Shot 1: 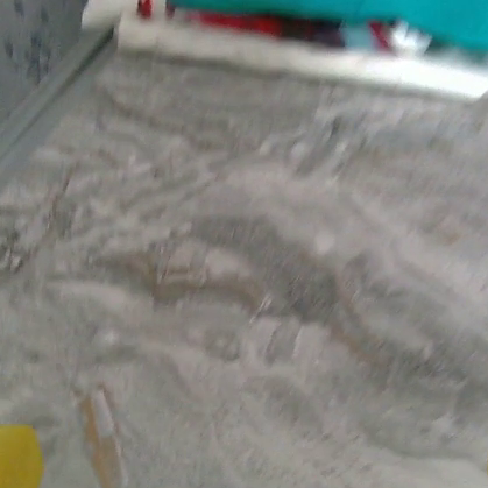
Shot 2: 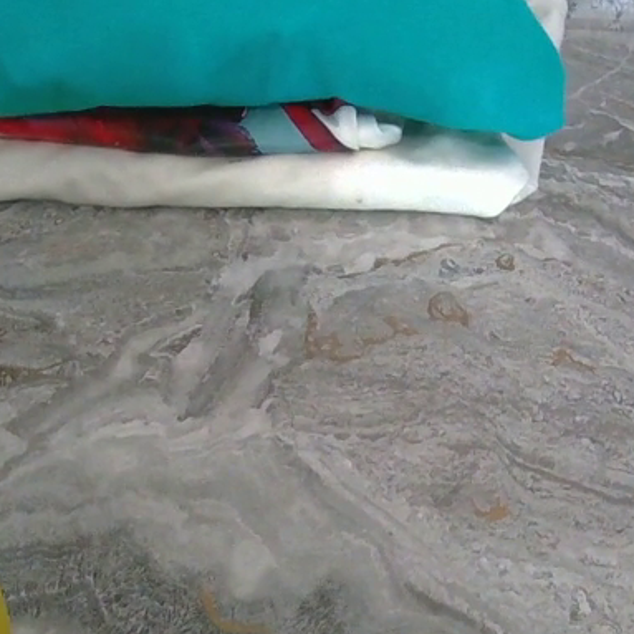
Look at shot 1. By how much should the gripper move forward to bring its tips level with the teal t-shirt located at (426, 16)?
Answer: around 25.0 cm
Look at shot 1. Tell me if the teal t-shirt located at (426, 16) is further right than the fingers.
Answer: yes
